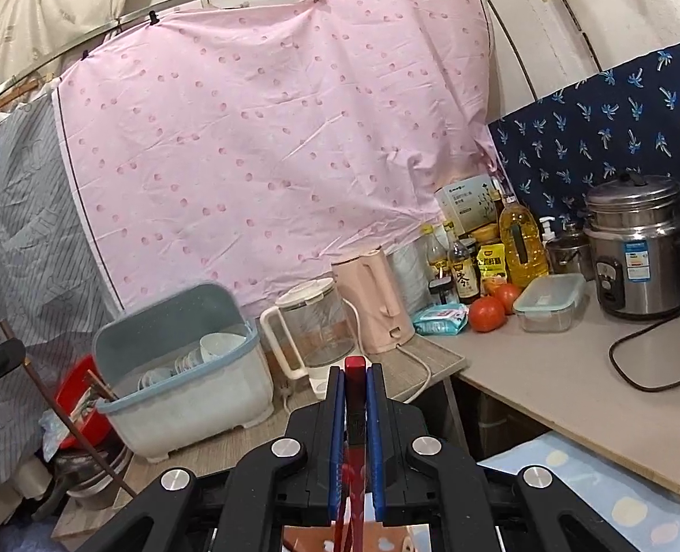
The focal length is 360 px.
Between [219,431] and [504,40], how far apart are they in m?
1.423

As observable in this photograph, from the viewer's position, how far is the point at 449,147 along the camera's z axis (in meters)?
1.082

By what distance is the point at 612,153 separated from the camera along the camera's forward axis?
686 millimetres

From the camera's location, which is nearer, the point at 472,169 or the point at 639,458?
the point at 639,458

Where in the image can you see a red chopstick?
[356, 456]

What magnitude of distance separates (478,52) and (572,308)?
2.959 ft

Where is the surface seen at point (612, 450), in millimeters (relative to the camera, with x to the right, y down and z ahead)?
(347, 221, 318)

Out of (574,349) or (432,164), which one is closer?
(574,349)

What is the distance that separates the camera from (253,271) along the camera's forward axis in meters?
0.932

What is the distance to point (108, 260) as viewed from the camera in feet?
2.680

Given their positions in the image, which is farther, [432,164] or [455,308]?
[432,164]

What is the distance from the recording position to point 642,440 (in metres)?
0.298

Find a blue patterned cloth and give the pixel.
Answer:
(643,525)

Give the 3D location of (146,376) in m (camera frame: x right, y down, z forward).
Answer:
(-0.470, 0.238, 0.750)

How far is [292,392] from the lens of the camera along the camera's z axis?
0.798 metres

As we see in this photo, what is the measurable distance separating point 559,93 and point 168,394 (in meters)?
1.202

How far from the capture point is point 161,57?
789mm

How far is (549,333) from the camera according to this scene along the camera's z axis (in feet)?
2.173

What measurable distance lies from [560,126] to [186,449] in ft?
4.173
